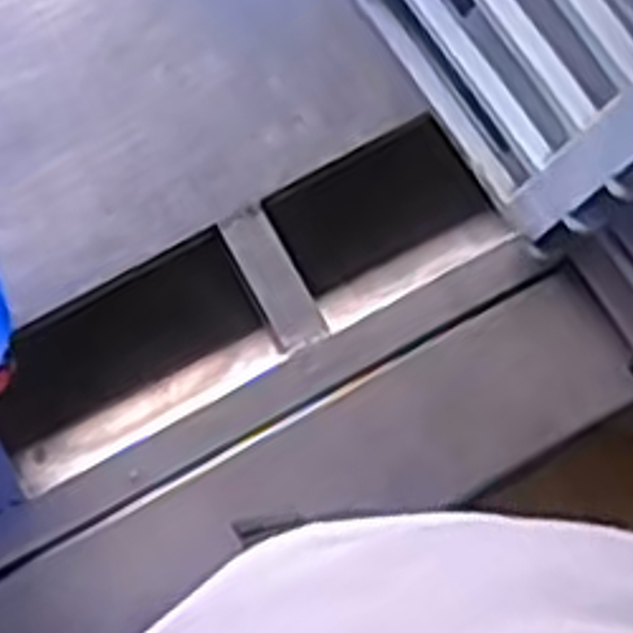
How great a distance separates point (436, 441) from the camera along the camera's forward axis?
721 millimetres

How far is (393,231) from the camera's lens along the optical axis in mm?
818

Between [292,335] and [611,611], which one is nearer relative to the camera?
[611,611]

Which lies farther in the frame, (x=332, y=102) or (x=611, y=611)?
(x=332, y=102)

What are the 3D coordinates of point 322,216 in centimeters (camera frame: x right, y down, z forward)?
(0.3, -5.7, 80.2)

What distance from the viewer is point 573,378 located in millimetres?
731

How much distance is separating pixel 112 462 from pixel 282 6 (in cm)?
26.0

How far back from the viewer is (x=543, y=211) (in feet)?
2.271

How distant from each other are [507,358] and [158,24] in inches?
10.00

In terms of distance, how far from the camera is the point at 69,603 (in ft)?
2.353

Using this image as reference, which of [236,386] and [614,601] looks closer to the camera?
[614,601]

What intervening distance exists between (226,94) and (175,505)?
21.6cm

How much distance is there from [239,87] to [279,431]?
0.600 feet

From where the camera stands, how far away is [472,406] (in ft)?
2.392

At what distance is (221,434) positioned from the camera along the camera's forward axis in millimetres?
711

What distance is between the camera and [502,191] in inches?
28.85

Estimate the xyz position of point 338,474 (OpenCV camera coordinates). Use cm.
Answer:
(1.0, 7.9, 71.7)

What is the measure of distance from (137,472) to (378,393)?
129mm

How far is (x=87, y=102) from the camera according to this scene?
73.8 centimetres

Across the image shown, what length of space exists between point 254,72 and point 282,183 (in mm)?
63

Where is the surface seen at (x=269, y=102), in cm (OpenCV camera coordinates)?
(-2.5, -11.4, 74.6)
